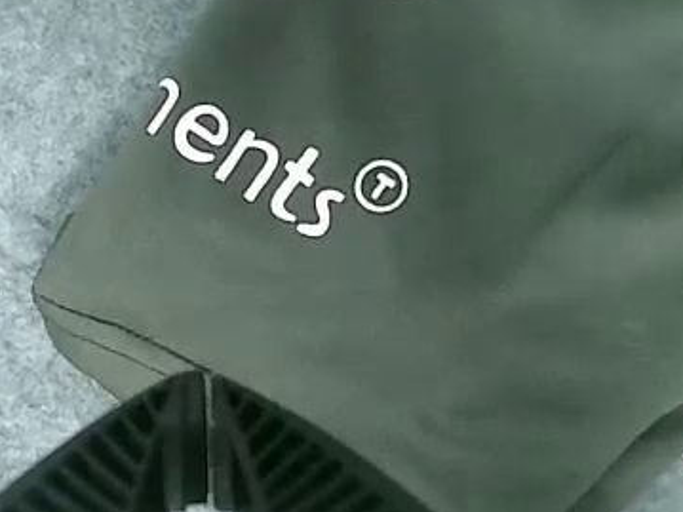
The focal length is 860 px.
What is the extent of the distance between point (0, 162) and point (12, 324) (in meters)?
0.045

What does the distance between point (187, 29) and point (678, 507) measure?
18.1 centimetres

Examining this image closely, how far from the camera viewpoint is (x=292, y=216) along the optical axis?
205 millimetres

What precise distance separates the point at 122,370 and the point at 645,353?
134 millimetres

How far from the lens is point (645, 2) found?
0.691 feet

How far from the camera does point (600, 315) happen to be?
0.228 meters

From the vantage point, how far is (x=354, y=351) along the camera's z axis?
21.9 cm

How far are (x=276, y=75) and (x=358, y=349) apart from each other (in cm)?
7.1

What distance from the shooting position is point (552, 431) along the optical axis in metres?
0.230

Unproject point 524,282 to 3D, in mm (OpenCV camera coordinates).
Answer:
(46, 7, 223)

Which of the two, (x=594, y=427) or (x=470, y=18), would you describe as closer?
(x=470, y=18)

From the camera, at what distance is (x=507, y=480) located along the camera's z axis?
22.9 cm

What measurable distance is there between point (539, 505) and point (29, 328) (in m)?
0.143

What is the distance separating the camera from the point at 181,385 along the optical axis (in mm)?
129

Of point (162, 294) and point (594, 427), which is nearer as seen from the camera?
point (162, 294)

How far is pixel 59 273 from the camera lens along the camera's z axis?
0.675ft

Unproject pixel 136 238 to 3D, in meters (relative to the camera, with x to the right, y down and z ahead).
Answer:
(-0.050, -0.004, 0.204)

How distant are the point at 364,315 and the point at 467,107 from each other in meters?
0.056

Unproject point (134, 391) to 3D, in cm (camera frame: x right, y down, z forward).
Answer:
(-5.4, 3.5, 21.9)

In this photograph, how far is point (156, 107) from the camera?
19.5 cm
